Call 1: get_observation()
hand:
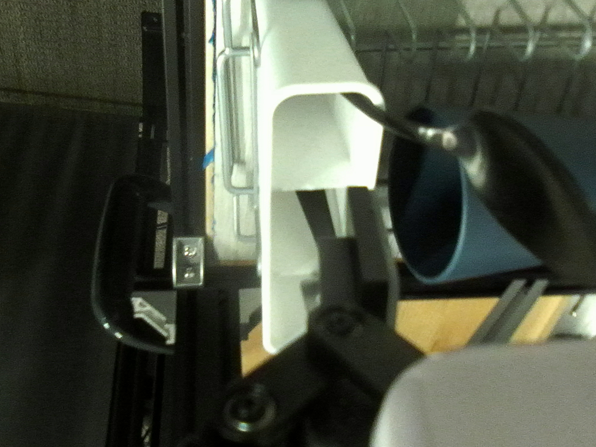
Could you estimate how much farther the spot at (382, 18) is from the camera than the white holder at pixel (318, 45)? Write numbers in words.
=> six centimetres
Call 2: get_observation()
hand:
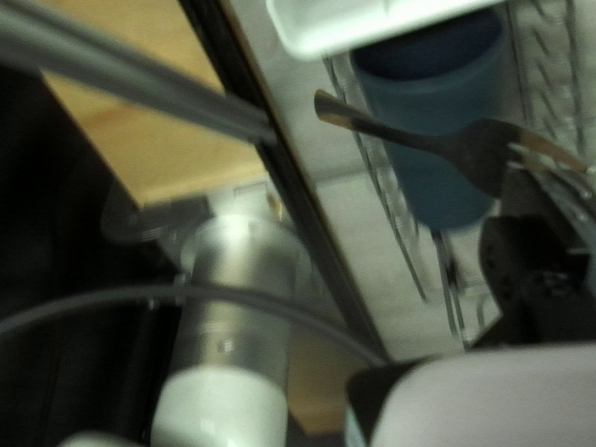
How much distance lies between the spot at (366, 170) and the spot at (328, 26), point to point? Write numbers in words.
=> twenty centimetres
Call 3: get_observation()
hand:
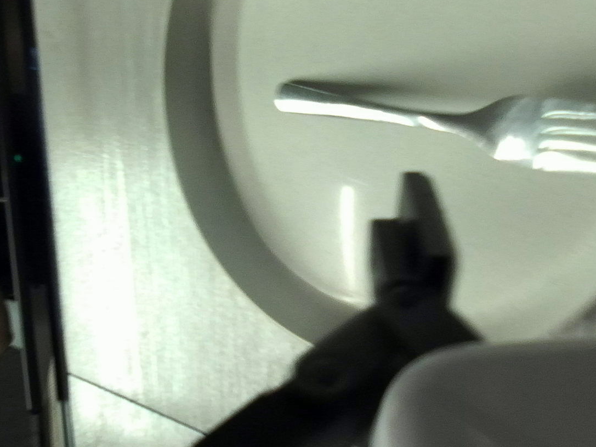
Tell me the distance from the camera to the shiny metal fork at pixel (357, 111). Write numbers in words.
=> twenty-six centimetres
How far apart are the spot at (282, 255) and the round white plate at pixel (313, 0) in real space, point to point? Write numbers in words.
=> twelve centimetres
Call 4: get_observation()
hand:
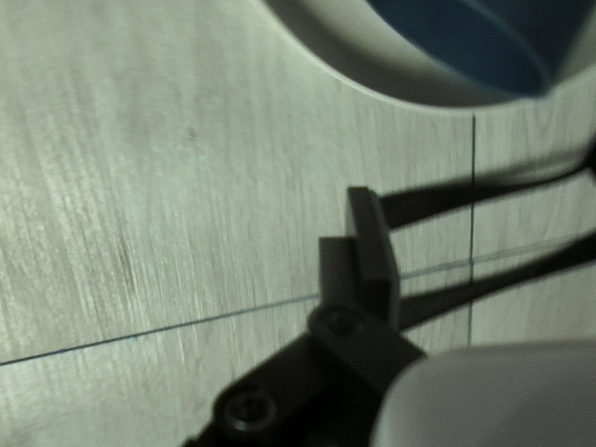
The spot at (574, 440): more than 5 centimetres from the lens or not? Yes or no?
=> yes
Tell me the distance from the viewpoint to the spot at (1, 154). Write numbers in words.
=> twenty-five centimetres
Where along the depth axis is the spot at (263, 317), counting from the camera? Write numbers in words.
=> thirty-one centimetres
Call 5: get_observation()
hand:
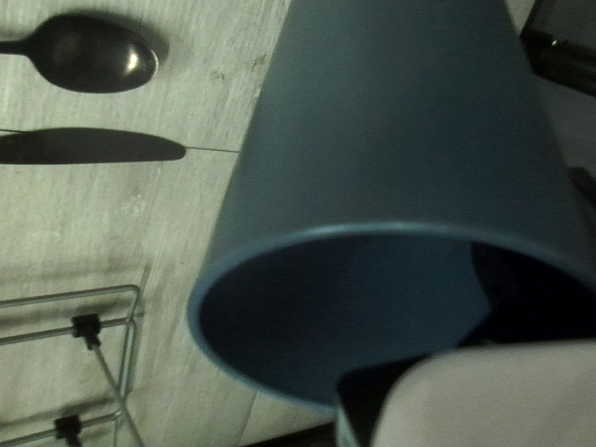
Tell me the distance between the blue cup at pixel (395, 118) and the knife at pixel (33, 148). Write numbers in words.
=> twenty-eight centimetres
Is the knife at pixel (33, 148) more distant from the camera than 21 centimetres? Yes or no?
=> yes
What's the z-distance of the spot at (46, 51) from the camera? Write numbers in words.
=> thirty centimetres
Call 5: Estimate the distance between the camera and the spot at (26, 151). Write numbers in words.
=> thirty-three centimetres
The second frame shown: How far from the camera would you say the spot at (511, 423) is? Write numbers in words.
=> seven centimetres
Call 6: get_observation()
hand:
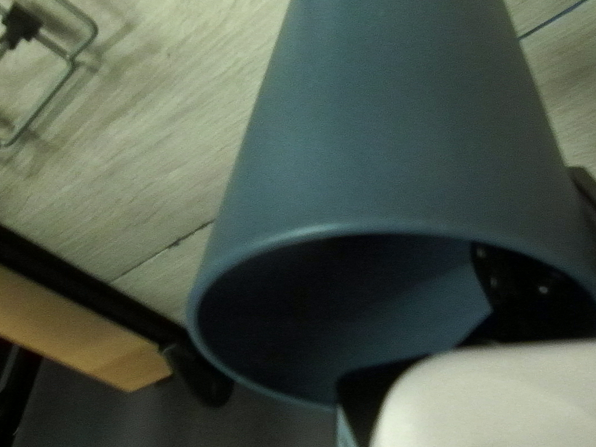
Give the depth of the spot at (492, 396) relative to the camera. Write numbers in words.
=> eight centimetres
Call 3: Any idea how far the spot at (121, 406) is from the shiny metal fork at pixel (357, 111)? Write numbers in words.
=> thirty centimetres
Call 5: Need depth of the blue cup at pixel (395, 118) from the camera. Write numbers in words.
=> ten centimetres
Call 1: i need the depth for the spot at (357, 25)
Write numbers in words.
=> thirty centimetres
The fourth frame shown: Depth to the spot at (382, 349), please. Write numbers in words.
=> ten centimetres
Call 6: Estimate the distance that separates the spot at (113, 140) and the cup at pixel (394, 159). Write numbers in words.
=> thirty-three centimetres
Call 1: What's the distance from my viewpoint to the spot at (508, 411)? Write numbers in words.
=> seven centimetres
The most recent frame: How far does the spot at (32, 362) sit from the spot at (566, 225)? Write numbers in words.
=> eighty-three centimetres
